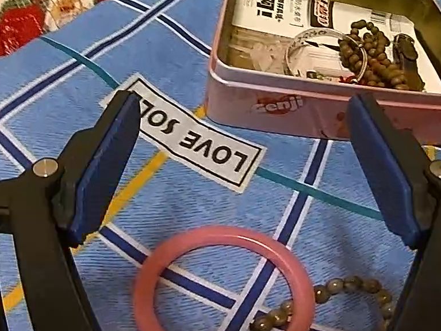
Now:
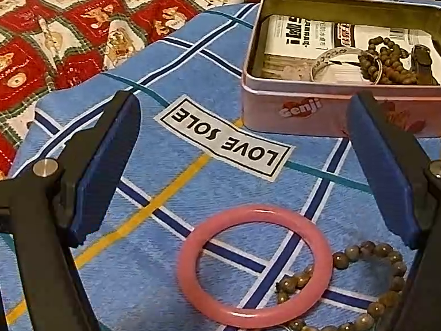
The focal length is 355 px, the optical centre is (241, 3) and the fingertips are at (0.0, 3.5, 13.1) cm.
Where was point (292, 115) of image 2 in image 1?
[267, 112]
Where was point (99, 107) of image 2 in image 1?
[36, 85]
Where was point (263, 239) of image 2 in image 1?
[231, 267]
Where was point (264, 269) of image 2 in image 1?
[234, 304]
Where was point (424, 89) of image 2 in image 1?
[418, 96]
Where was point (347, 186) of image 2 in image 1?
[327, 202]
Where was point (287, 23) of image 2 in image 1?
out of view
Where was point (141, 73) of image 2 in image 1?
[87, 41]
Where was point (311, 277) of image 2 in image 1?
[289, 315]
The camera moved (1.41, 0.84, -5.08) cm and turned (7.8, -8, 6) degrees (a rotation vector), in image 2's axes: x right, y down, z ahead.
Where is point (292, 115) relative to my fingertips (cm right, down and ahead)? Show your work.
In image 1: (267, 112)
Lens distortion: small
Without the rotation = (267, 112) rotated by (-7.8, 8, -6) degrees = (335, 164)
Parallax in y = 164 - 115 = 49 px
Pixels from centre = 164 - 3 = 161 px
Depth = (focal length * move down - pixels from centre * move ahead) / parallax = (355 * 0.84 - 161 * (-5.08)) / 49 = (298.2 - (-817.88)) / 49 = 1116.08 / 49 = 22.8 cm
Right of the camera ~ 3.4 cm
Down from the camera ~ 7.6 cm
Offset = (right, down, depth) - fingertips = (3.4, 7.6, 22.8) - (0.0, 3.5, 13.1) = (3.4, 4.1, 9.7) cm
Between the fingers? no
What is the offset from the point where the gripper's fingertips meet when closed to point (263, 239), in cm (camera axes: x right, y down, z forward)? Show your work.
In image 1: (231, 267)
Lens distortion: too large to triangulate
Depth by eye ~ 16.0 cm
Right of the camera ~ 1.1 cm
Down from the camera ~ 12.7 cm
Offset = (right, down, depth) - fingertips = (1.1, 12.7, 16.0) - (0.0, 3.5, 13.1) = (1.1, 9.2, 2.9) cm
Between the fingers? no
